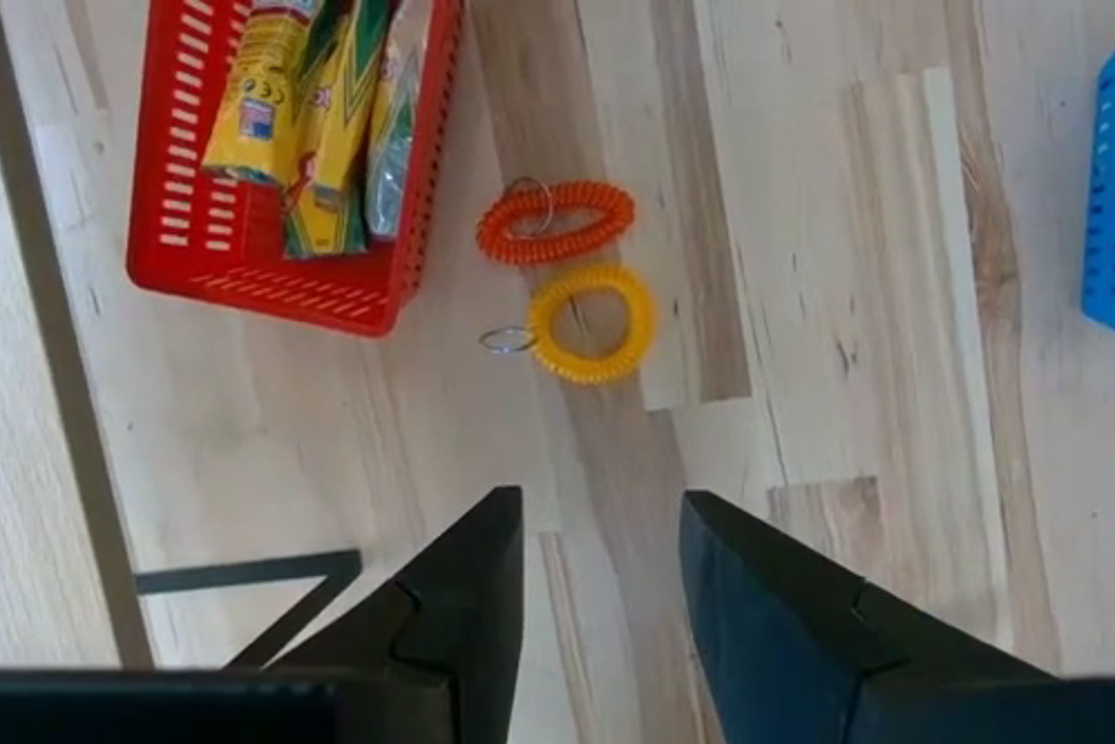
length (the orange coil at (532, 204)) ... 6.5 cm
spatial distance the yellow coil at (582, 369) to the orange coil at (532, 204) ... 7.1 cm
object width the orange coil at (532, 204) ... 3.0 cm
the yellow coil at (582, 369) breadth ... 5.2 cm
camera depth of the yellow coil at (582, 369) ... 30.6 cm
